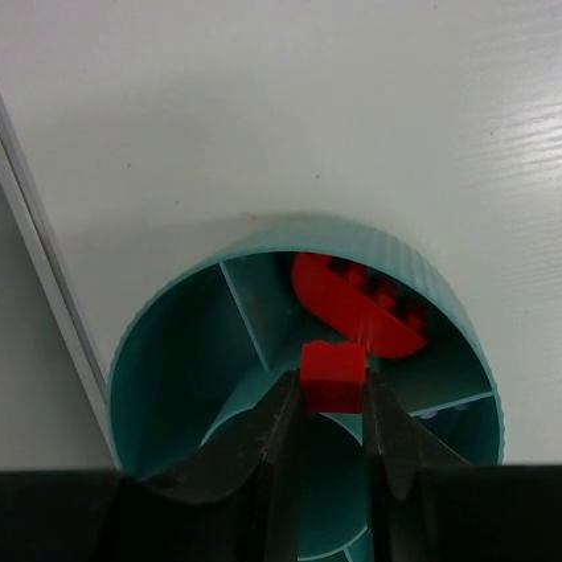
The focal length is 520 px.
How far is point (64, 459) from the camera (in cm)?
35.4
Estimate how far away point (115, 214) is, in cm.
26.6
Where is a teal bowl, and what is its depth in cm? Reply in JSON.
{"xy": [148, 384], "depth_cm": 22.0}
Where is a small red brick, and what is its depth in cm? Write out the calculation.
Position in the image: (335, 364)
Opposite edges: (333, 343), (333, 411)
Size in pixels = 411 - 343 = 68 px
Actual size ≈ 1.8 cm
Depth = focal length * actual size / size in pixels = 520 * 1.8 / 68 = 13.8 cm
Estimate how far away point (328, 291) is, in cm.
20.8
